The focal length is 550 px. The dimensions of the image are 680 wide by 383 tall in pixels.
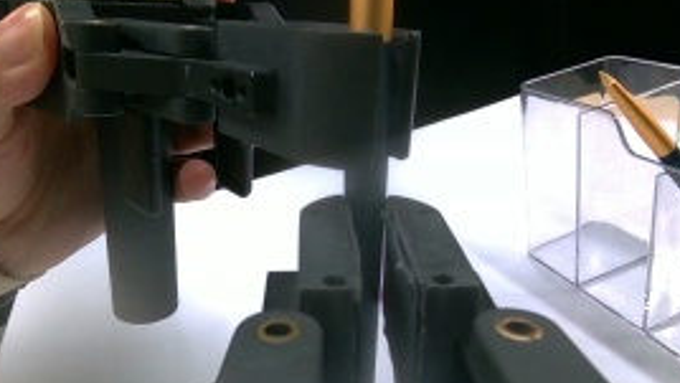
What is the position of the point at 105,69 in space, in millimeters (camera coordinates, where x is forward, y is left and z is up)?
(114, 49, 26)

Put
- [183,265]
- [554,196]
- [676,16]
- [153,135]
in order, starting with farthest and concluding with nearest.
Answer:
[676,16] > [183,265] > [554,196] > [153,135]

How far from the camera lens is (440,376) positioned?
7.7 cm

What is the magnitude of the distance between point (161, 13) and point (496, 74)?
3.631ft

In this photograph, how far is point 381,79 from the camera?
90mm

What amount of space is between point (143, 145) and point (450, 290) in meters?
0.121

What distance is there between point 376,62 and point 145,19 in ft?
0.311

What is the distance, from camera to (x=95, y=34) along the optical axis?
0.378 ft

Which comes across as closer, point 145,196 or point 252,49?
point 252,49

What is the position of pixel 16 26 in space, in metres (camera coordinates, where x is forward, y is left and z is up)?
(0.127, 0.076, 0.039)

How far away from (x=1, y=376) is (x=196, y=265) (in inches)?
5.22

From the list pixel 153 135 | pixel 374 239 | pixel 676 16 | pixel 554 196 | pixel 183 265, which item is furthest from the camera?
pixel 676 16

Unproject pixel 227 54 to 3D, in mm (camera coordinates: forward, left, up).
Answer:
(108, 22, 27)

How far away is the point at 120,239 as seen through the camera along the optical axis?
0.598ft

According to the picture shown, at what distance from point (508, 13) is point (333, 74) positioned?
115.4 cm

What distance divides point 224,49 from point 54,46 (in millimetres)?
51

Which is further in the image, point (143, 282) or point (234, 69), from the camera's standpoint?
point (143, 282)

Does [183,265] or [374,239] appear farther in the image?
[183,265]

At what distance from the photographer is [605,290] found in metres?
0.262

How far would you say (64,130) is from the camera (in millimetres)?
187

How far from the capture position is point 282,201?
44.6 cm

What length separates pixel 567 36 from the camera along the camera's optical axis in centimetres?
117.1

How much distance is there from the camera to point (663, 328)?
234mm
